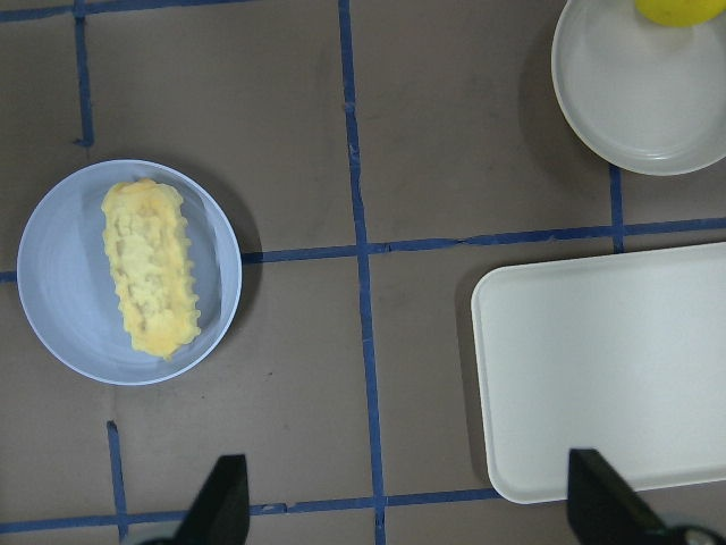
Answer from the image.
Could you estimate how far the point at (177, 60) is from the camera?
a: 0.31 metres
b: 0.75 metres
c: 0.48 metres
c
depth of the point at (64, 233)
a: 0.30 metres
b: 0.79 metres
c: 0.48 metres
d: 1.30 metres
c
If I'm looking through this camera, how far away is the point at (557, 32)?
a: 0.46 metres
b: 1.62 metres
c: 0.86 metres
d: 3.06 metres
a
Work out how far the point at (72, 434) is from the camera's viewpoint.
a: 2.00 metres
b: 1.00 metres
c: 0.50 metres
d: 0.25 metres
c
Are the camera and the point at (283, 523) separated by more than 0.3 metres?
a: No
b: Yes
b
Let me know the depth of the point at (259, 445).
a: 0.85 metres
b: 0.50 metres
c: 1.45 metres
b
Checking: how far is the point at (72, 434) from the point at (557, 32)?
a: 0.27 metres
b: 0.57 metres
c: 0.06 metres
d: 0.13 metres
b
